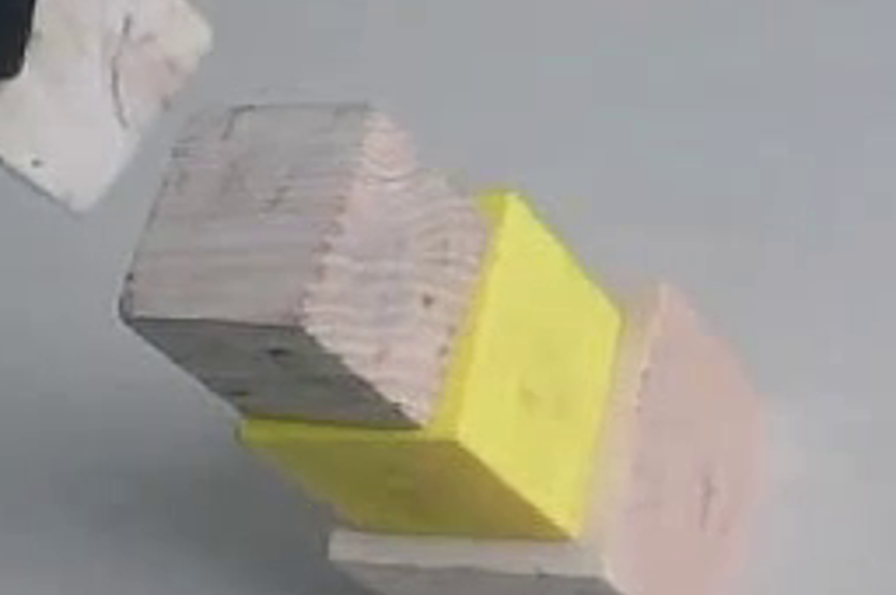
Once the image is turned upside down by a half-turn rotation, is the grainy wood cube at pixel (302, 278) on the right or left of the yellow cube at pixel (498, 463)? right
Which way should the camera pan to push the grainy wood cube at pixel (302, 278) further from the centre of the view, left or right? right
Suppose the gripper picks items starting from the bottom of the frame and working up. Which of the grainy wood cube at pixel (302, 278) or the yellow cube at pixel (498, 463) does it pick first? the yellow cube
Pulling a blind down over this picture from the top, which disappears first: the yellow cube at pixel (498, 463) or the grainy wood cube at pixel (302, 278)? the grainy wood cube
